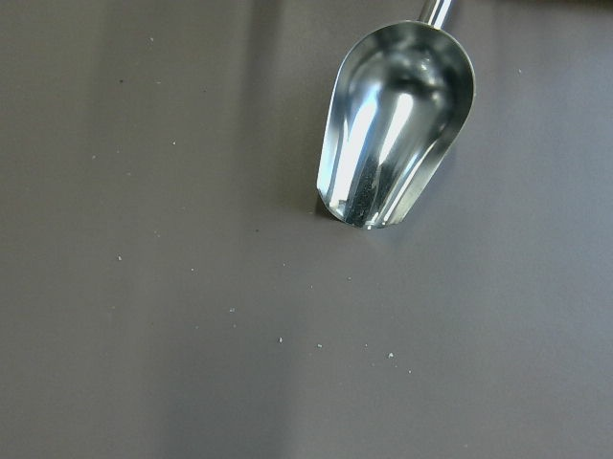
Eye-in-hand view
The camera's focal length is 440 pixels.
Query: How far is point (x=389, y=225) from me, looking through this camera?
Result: About 317mm.
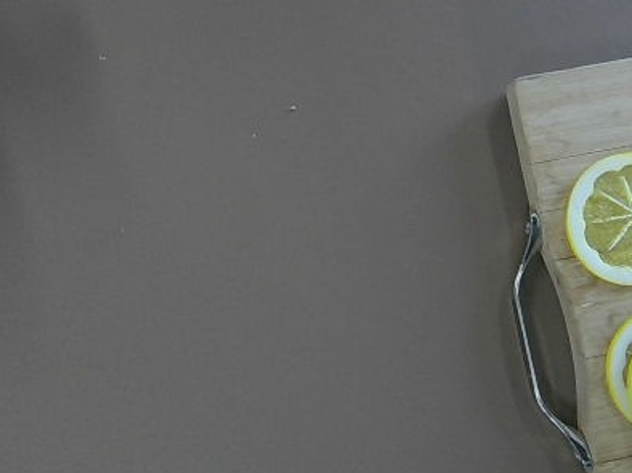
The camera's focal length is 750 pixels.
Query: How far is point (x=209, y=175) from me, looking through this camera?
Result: About 347mm.
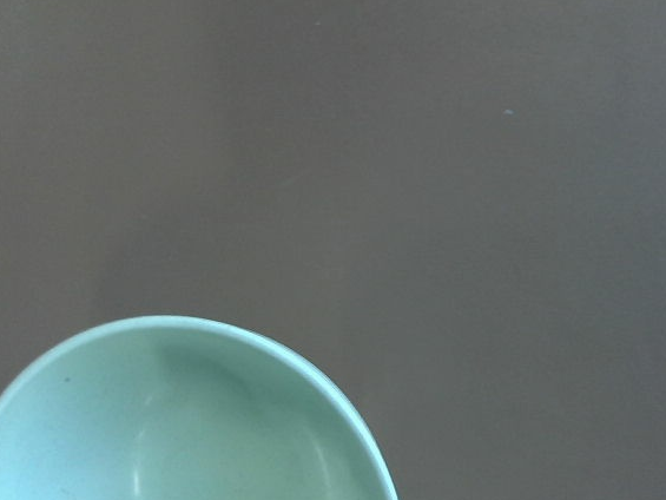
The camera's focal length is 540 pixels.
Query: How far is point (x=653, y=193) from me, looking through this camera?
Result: About 215mm.
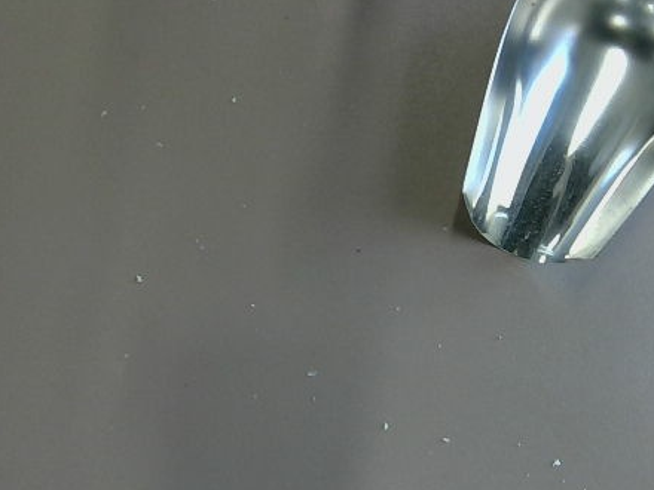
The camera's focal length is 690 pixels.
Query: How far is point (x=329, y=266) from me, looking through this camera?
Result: About 332mm.
